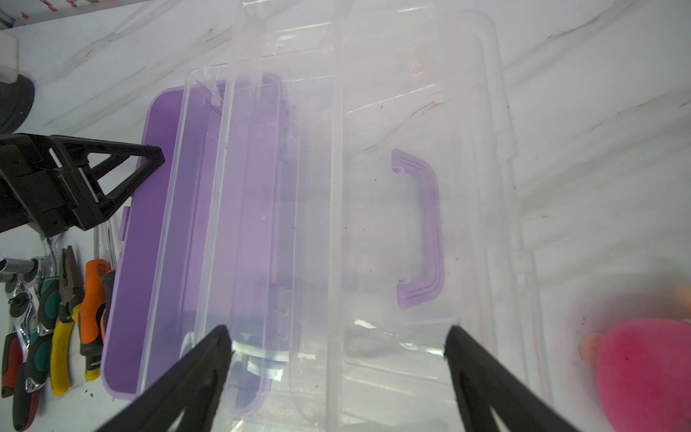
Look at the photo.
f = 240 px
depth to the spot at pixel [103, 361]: 8.0 in
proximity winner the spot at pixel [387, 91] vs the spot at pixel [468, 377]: the spot at pixel [468, 377]
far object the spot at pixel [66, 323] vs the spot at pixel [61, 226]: the spot at pixel [66, 323]
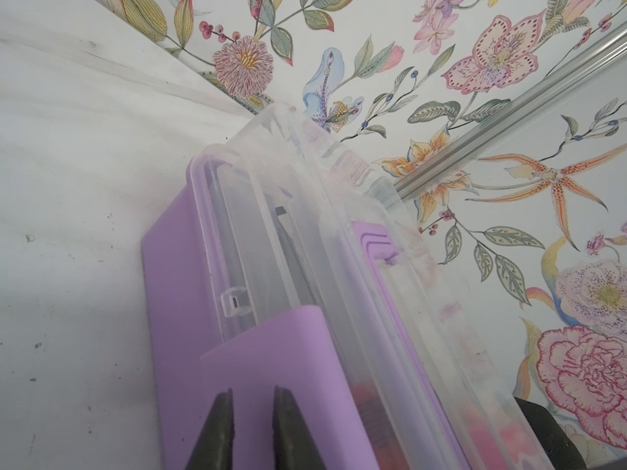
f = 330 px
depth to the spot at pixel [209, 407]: 4.5 in
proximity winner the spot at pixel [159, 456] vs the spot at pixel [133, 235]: the spot at pixel [159, 456]
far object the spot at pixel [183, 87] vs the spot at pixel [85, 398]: the spot at pixel [183, 87]
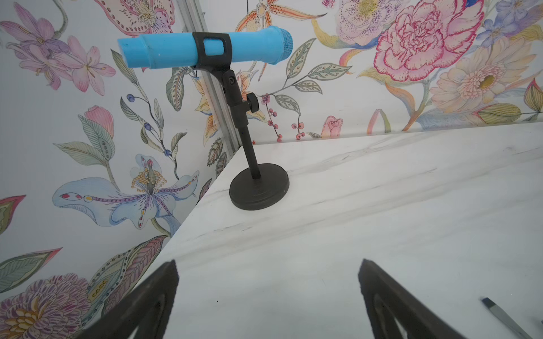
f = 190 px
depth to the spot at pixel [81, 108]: 9.9 in
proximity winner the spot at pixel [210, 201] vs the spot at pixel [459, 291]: the spot at pixel [459, 291]
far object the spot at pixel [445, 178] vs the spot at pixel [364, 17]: the spot at pixel [364, 17]
